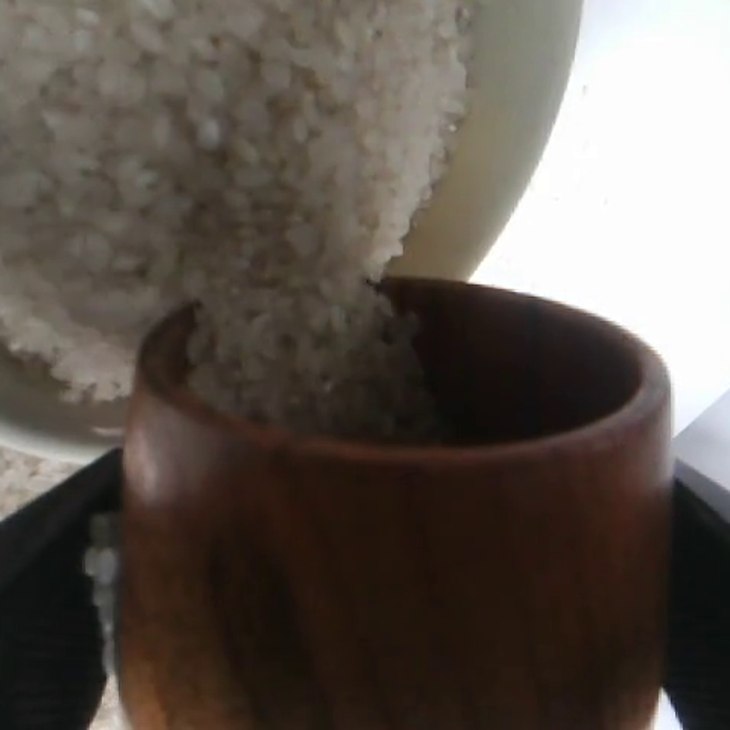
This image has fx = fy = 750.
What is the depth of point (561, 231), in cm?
30.2
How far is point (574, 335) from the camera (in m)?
0.120
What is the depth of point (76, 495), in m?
0.095
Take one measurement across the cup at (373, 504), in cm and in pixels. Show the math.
True size: about 6.4 cm
Endpoints: (125, 504), (669, 504)
Size in the image = 669 - 125 = 544 px
